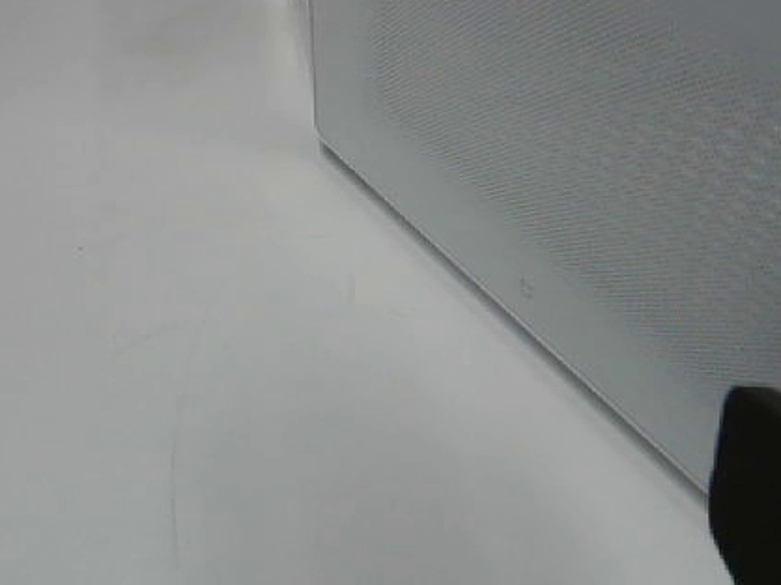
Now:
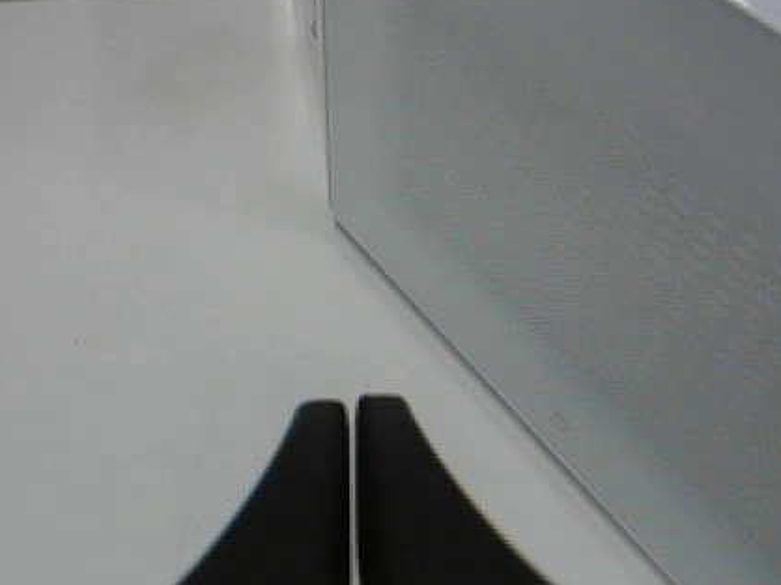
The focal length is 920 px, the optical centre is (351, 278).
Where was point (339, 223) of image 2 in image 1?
[323, 144]
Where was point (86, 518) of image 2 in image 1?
[88, 389]
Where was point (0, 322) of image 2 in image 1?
[9, 233]
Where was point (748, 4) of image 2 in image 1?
out of view
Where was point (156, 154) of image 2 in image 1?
[154, 97]
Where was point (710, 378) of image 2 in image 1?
[644, 194]
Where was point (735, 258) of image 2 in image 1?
[655, 63]
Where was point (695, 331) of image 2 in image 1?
[629, 150]
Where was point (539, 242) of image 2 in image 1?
[496, 105]
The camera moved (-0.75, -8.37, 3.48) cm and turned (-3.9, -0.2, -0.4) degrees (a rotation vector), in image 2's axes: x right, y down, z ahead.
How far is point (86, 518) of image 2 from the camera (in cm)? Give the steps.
Same point in image 1: (88, 389)
Lens distortion: small
Corrected for the turn = (88, 389) rotated by (3.9, 0.2, 0.4) degrees = (92, 324)
Disparity in y = 324 - 518 = -194 px
Pixels from centre = 324 - 278 = 46 px
Depth = (focal length * move down - pixels from centre * move ahead) / disparity = (920 * (-8.37) - 46 * 3.48) / (-194) = (-7700.4 - 160.08) / (-194) = -7860.48 / (-194) = 40.5 cm
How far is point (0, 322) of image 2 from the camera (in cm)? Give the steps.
Same point in image 1: (9, 233)
Lens distortion: small
Corrected for the turn = (9, 233) rotated by (3.9, 0.2, 0.4) degrees = (11, 168)
Disparity in y = 168 - 322 = -154 px
Pixels from centre = 168 - 278 = -110 px
Depth = (focal length * move down - pixels from centre * move ahead) / disparity = (920 * (-8.37) - (-110) * 3.48) / (-154) = (-7700.4 - (-382.8)) / (-154) = -7317.6 / (-154) = 47.5 cm
